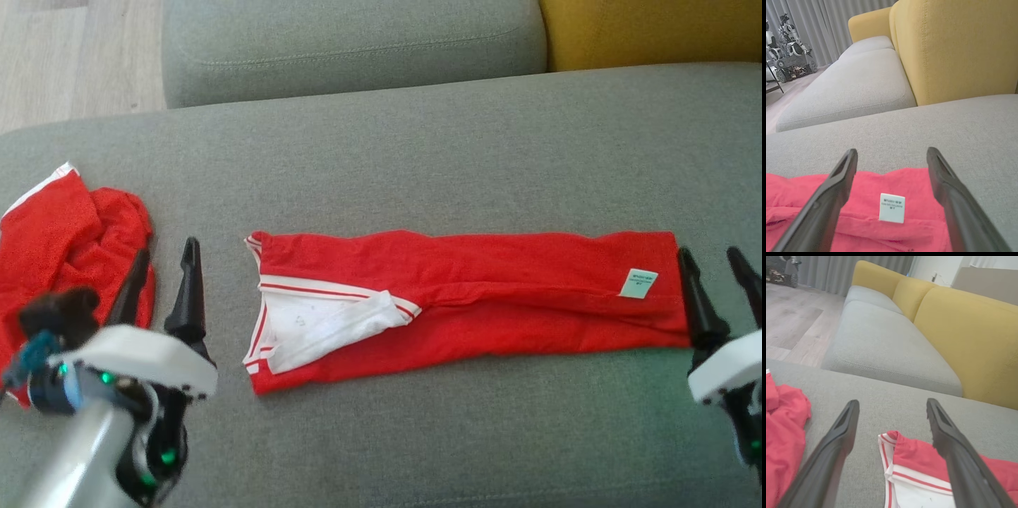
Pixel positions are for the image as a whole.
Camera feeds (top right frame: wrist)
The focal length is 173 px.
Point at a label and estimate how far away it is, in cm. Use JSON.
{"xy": [891, 208], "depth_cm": 17.8}
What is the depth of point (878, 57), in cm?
112.7
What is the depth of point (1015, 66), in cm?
49.1
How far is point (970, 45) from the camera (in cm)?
45.2
